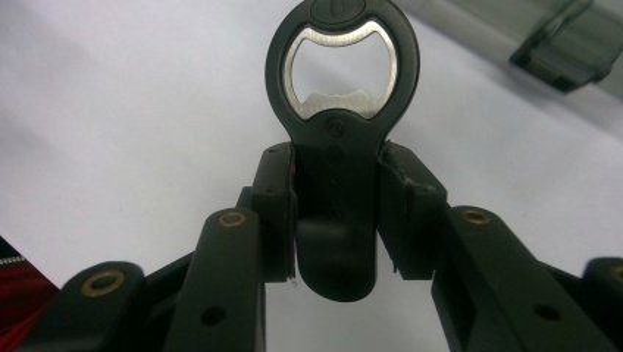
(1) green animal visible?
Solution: no
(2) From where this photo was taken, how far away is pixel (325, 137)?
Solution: 90 millimetres
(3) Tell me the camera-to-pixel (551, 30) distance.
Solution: 107 millimetres
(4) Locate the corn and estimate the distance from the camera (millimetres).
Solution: I don't see the corn anywhere in the frame.
